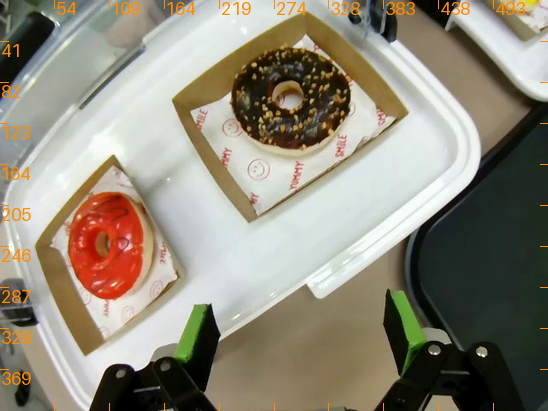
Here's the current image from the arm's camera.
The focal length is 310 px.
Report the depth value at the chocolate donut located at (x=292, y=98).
Close to 9.4 inches.
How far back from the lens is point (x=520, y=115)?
It's roughly 8.9 inches from the lens.
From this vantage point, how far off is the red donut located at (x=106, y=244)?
Close to 9.5 inches.
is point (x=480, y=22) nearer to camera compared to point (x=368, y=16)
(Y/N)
N
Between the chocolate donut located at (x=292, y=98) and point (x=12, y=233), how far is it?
Estimated: 13.8 inches.
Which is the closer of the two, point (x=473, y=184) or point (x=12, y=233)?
Point (x=473, y=184), by the look of it.
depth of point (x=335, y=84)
Close to 8.9 inches.
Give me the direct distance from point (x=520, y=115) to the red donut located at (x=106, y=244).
Just about 16.0 inches.
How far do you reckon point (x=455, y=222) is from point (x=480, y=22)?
roughly 8.6 inches
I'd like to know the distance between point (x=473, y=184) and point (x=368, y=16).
6.3 inches or so.
